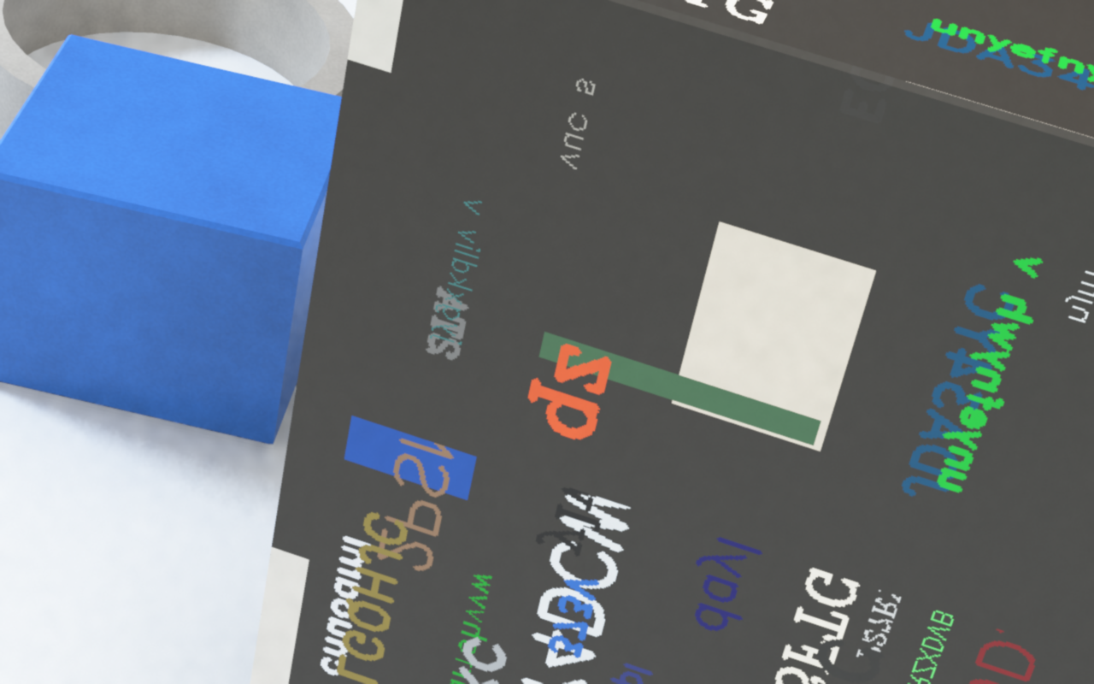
Question: Judging by depth only, is the point at (792, 528) nearer to the viewer than the block located at (161, 236)?
Answer: yes

Question: How do the point at (549, 98) and the point at (166, 416) compare, which is closer to the camera? Tell me briefly.
Answer: The closer one is the point at (549, 98).

Question: Work out how far the block located at (161, 236) is from the point at (317, 205). (in cm) A rough figure will do. Tell me briefly.
Answer: Looks like 3 cm.

